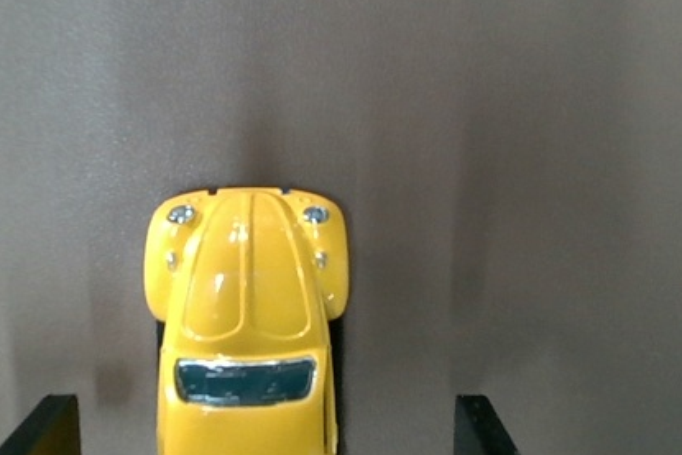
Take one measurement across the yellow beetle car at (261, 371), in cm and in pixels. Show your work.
Actual size ≈ 3.8 cm
Edges: (158, 371), (332, 371)
Apparent size = 332 - 158 = 174 px
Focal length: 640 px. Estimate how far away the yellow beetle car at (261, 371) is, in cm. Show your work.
Distance = focal length × actual size / apparent size = 640 × 3.8 / 174 = 14.0 cm
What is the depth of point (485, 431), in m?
0.131
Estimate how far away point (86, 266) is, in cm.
16.6
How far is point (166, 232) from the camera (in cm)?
14.5
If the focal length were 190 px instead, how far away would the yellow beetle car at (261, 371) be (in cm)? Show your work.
Distance = focal length × actual size / apparent size = 190 × 3.8 / 174 = 4.1 cm
